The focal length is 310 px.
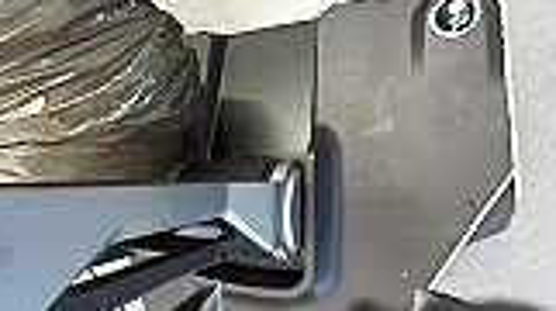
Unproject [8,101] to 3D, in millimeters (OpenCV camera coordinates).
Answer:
(-243, -48, 278)

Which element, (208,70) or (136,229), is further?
(208,70)

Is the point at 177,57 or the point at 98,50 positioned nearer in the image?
the point at 98,50

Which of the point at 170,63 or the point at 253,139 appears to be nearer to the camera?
the point at 170,63

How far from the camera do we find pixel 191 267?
0.250 meters

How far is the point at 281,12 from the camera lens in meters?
0.765

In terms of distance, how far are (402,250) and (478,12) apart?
0.295m

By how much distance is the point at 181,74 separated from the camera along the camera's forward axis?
0.351 m

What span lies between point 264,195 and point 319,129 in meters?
0.137

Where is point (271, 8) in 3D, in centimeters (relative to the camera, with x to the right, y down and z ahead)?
(-1.7, -36.5, 77.4)

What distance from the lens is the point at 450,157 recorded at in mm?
365

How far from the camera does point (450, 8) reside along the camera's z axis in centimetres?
37.1

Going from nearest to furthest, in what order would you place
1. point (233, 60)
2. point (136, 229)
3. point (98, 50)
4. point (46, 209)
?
1. point (46, 209)
2. point (136, 229)
3. point (98, 50)
4. point (233, 60)

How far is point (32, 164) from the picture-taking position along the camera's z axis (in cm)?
28.9

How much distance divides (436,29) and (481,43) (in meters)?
0.053

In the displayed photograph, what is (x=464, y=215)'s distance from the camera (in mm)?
349

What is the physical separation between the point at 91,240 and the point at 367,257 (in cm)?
29.9

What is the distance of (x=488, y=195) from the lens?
34.4cm

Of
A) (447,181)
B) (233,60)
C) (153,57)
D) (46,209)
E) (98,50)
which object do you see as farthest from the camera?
(233,60)

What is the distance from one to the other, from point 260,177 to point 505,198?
27.2 cm

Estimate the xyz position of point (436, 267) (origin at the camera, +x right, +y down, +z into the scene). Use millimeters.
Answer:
(177, 126, 348)

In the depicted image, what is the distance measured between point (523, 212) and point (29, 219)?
2.323 ft

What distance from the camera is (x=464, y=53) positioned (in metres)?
0.374
